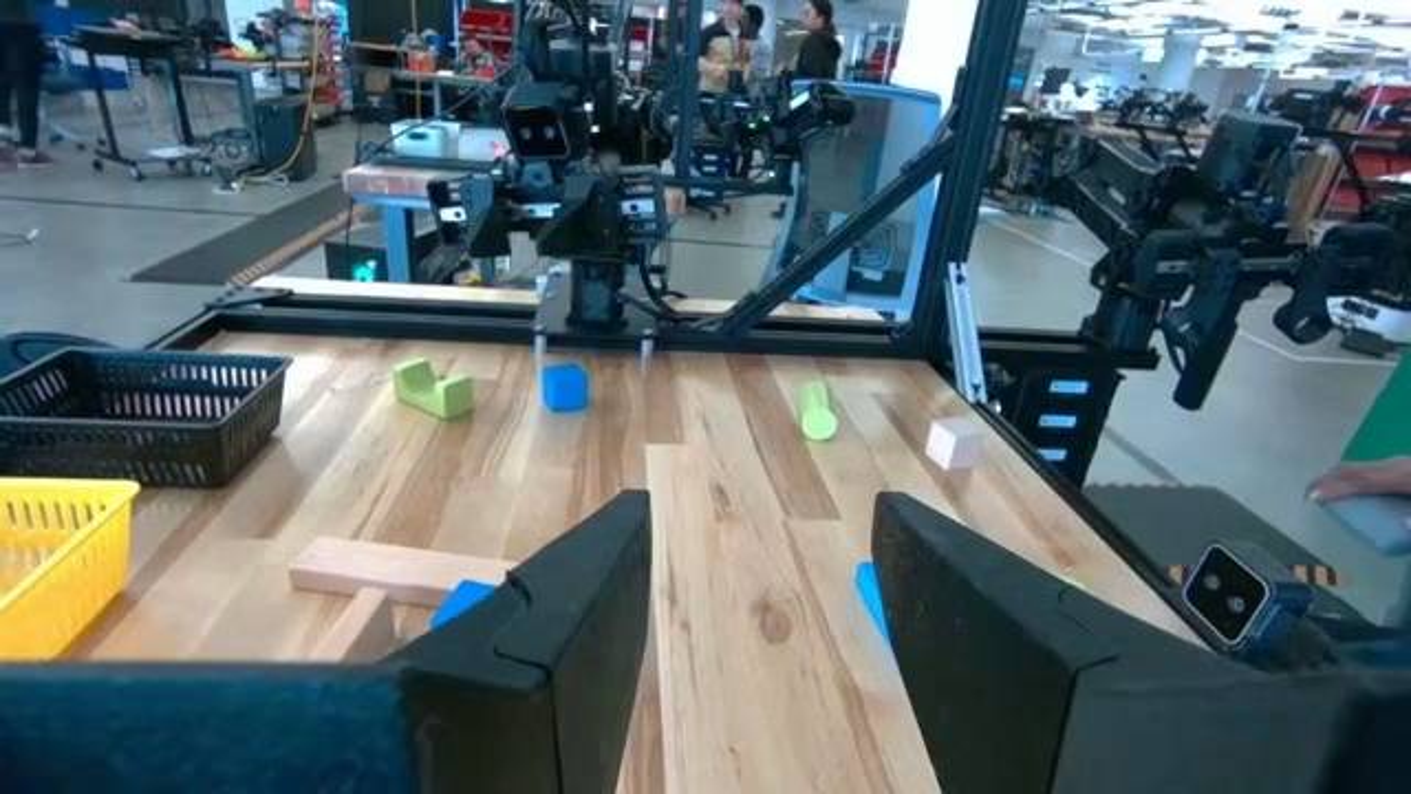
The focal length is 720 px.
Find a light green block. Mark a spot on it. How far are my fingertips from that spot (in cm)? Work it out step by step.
Where the fingertips would meet: at (777, 528), depth ~ 11.0 cm
Light green block: at (444, 398), depth ~ 56.6 cm
Ahead = object depth - fingertip depth = 56.6 - 11.0 = 45.6 cm
Right of the fingertips ~ -22.2 cm
Down from the fingertips ~ -2.3 cm
Straight-line distance = sqrt(ahead**2 + right**2 + down**2) = sqrt(45.6**2 + (-22.2)**2 + (-2.3)**2) = 50.8 cm
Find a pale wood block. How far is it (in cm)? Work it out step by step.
Location: (957, 433)
Opposite edges: (927, 444), (982, 444)
Size in pixels = 982 - 927 = 55 px
True size ~ 4.3 cm
Depth = focal length * true size / size in pixels = 720 * 4.3 / 55 = 56.3 cm
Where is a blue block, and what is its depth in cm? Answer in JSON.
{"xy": [565, 378], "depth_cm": 60.1}
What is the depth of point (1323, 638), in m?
0.389
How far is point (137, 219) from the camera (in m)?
3.640
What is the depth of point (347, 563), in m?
0.389
